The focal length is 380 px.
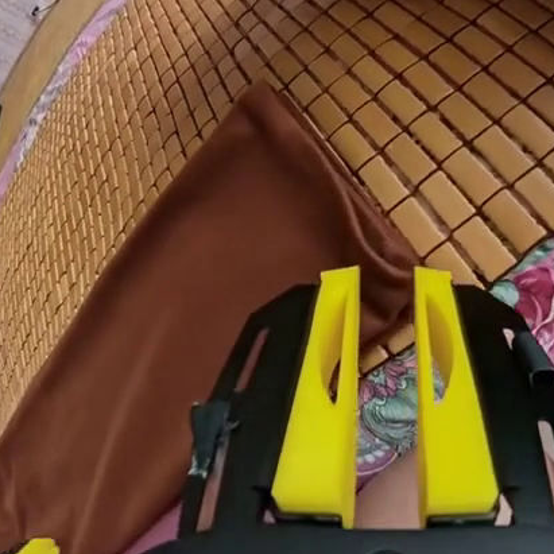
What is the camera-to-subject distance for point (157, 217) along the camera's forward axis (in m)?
0.389

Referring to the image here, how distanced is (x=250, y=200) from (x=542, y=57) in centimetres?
26.3

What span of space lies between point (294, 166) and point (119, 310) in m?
0.267

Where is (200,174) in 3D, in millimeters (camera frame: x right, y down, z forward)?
(-77, -97, 361)

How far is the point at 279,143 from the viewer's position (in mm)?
312

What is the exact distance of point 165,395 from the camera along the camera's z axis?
0.370 metres

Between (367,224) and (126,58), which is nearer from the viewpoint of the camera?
(367,224)

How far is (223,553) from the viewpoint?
0.050 m

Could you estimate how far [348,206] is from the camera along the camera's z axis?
0.266 meters

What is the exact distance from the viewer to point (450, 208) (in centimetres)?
23.1

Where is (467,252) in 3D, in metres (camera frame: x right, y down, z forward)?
(0.122, -0.016, 0.222)

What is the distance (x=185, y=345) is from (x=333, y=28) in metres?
0.333

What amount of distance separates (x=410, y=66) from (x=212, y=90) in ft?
0.787

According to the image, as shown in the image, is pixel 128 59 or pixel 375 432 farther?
pixel 128 59

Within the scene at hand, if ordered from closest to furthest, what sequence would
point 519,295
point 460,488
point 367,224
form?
point 460,488 → point 519,295 → point 367,224

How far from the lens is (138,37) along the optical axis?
599 millimetres

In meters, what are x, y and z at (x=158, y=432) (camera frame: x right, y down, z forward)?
(-0.129, 0.156, 0.373)

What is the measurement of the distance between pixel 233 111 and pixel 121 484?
429 mm

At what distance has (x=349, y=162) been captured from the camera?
11.24 inches

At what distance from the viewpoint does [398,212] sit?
0.836ft

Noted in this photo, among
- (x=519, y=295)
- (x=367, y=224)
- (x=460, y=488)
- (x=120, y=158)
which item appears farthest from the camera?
(x=120, y=158)

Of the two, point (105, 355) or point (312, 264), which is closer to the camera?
point (312, 264)

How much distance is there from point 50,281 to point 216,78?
450mm
